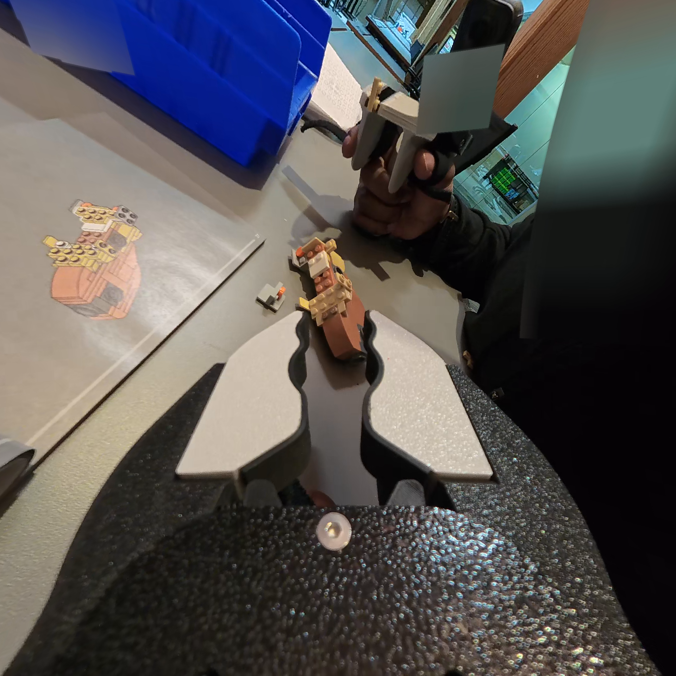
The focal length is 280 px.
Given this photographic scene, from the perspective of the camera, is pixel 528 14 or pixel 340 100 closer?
pixel 340 100

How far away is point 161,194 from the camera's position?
18.2cm

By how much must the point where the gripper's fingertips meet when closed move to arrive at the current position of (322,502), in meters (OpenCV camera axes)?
(-0.007, 0.096, 0.004)

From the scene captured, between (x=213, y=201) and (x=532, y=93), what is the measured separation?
4853 millimetres

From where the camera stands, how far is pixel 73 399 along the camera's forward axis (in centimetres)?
10.7

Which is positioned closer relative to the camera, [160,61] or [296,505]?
[296,505]

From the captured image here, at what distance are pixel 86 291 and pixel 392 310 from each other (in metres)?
0.229

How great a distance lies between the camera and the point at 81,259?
135 mm

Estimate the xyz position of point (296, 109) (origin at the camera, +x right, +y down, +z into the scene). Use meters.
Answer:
(-0.039, -0.211, 0.262)

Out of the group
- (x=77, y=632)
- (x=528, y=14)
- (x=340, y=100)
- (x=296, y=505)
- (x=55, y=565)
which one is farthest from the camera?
(x=528, y=14)

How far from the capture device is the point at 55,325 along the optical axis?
116mm

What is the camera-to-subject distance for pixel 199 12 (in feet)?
0.583

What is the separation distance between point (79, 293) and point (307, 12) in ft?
1.270

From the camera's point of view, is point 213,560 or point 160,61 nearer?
point 213,560

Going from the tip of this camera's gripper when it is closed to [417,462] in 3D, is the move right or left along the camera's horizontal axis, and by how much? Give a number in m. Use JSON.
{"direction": "right", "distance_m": 0.018}

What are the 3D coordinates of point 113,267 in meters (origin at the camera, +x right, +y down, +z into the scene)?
(-0.112, -0.035, 0.141)

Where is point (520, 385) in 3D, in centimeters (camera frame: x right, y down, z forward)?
(17.4, 4.5, 27.0)

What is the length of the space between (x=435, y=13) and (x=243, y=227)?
20.276 feet

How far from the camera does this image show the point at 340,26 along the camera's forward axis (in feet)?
5.588

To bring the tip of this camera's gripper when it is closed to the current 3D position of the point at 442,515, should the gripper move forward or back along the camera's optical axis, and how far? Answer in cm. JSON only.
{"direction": "back", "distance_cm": 9.2}

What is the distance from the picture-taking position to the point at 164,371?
0.135 m

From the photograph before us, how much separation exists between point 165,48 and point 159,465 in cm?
27.4

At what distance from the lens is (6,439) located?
8.0 cm

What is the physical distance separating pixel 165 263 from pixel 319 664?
0.176 metres

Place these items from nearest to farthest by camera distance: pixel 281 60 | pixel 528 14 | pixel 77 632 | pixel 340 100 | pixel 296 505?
pixel 77 632, pixel 296 505, pixel 281 60, pixel 340 100, pixel 528 14

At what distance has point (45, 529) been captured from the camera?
0.091 meters

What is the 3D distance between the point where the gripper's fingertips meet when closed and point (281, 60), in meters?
0.185
